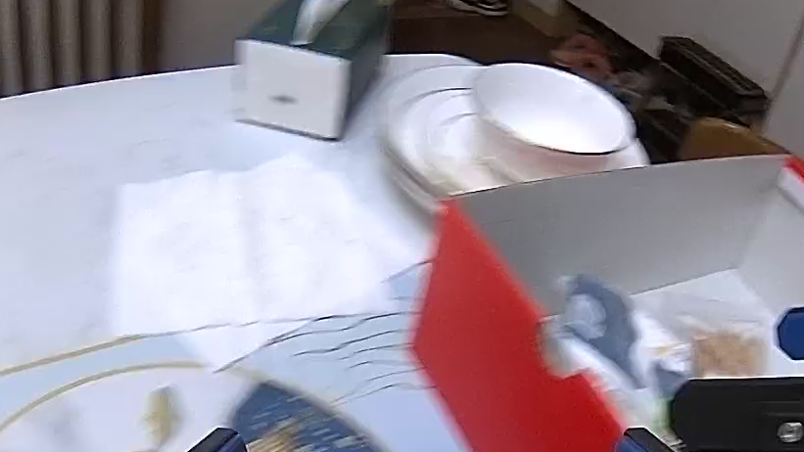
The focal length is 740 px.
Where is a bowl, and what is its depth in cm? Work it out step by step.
Position in the image: (545, 118)
Opposite edges: (473, 100), (628, 145)
Apparent span = sqrt((628 - 473)^2 + (145 - 100)^2) = 161 px
Physical span ≈ 10.9 cm
Distance from the camera = focal length * physical span / apparent span = 740 * 10.9 / 161 = 50.1 cm
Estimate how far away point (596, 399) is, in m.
0.270
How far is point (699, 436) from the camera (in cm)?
17.3
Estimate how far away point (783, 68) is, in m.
1.916
